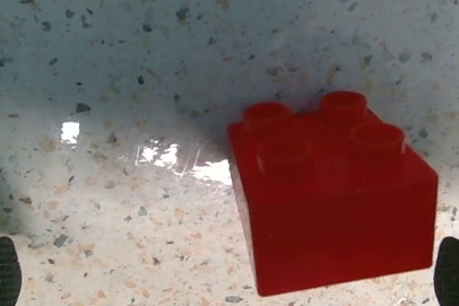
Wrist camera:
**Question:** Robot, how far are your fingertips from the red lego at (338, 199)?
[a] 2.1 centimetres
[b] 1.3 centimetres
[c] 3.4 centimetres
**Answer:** [c]

